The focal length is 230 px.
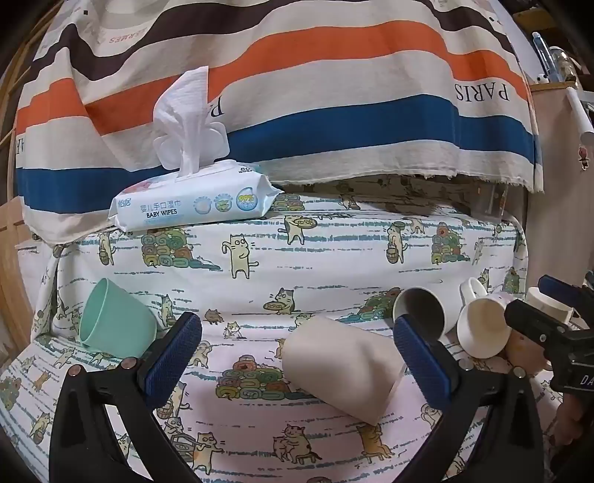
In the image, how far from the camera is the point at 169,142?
0.240 meters

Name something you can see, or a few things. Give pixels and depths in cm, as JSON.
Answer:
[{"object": "mint green cup", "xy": [114, 316], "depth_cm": 18.6}, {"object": "beige cup", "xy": [342, 367], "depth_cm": 15.4}, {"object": "striped cloth", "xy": [297, 93], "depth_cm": 26.3}]

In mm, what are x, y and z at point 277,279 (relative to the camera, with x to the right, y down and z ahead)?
(-21, 36, 262)

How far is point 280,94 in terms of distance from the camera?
0.872ft

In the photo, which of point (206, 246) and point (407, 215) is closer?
point (206, 246)

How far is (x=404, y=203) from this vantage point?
37.9 centimetres

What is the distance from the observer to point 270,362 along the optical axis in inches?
9.13

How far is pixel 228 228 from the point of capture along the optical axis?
0.829ft

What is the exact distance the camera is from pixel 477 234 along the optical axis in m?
0.302

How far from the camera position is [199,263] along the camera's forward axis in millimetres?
253

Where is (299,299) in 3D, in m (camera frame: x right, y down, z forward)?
(0.004, 0.062, 0.272)

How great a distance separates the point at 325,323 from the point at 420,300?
0.535 ft

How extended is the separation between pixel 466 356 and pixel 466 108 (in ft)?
1.323

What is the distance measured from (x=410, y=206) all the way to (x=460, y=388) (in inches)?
14.76

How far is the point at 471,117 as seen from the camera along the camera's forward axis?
26.7 centimetres

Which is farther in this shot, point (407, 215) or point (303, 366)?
point (407, 215)

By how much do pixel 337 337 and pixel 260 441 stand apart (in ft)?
0.373

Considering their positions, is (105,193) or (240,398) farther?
(105,193)
